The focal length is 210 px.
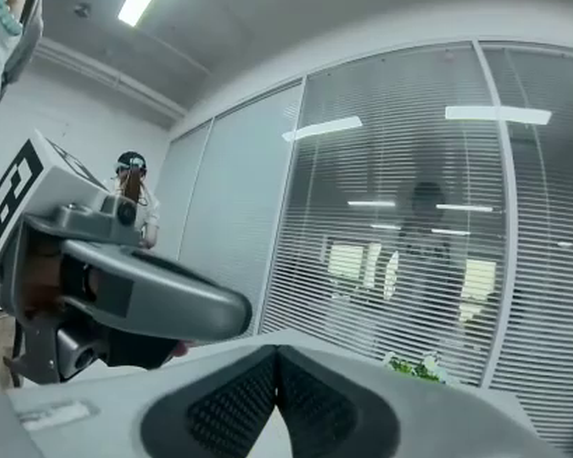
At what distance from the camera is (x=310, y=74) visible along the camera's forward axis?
1342 mm

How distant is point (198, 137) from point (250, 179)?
117.5 cm

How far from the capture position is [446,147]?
30.97 inches

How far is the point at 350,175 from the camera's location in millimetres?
1034

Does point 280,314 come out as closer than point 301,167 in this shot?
Yes

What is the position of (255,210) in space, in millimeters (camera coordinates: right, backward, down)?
(-199, -1358, -119)

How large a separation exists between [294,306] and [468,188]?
0.960 meters

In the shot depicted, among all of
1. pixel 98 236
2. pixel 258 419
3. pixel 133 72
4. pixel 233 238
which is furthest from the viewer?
pixel 133 72

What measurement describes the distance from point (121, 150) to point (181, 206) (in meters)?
1.401

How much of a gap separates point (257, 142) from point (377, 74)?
0.923 m

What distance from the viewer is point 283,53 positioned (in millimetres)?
1624

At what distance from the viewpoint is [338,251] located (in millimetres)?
987

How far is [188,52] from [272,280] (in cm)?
315.2

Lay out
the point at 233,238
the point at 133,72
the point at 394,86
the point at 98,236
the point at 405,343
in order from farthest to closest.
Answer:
the point at 133,72 > the point at 233,238 > the point at 394,86 > the point at 405,343 > the point at 98,236

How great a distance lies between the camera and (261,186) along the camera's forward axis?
1379 millimetres

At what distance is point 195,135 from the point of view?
219.4 centimetres

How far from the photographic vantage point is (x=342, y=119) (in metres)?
1.131

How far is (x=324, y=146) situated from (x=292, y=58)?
3.489 feet

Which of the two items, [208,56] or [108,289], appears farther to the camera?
[208,56]

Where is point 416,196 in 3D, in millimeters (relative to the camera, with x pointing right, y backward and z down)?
(559, -831, -142)

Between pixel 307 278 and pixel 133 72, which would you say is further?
pixel 133 72

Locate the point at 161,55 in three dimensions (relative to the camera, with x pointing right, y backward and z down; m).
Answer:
(-1.655, -2.165, -2.382)

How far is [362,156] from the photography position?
3.344 ft
